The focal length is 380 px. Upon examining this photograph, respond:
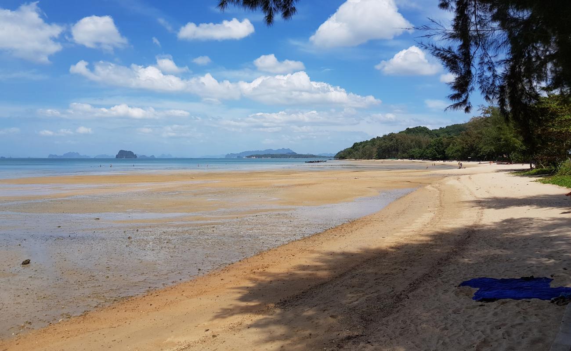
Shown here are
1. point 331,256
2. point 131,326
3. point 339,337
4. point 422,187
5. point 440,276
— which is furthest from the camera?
point 422,187

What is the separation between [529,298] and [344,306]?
95.7 inches

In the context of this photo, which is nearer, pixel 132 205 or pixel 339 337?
pixel 339 337

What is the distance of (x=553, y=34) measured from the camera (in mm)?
5363

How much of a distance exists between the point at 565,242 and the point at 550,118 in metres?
2.95

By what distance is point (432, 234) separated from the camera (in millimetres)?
10836

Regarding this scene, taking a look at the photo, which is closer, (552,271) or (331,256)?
(552,271)

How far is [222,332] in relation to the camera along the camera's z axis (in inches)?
200

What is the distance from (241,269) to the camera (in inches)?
333

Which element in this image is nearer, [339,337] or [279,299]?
[339,337]

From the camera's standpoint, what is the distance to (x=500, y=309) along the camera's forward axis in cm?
482

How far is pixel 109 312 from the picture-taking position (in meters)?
6.19

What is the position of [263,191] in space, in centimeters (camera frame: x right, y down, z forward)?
(-155, 115, 2686)

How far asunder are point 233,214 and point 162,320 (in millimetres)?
10643

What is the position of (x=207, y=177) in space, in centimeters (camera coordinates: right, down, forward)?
(-942, 24, 4666)

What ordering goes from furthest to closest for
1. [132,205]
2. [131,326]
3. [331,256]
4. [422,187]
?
[422,187]
[132,205]
[331,256]
[131,326]

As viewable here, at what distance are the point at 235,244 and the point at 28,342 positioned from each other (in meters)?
6.10

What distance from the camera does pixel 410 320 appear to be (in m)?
4.85

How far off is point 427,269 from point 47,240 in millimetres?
10602

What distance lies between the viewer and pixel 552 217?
10.9 metres

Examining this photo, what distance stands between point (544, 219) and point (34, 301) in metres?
12.4

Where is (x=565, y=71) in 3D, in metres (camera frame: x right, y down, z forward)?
(4.00, -1.49, 5.50)

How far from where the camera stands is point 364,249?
9.55m
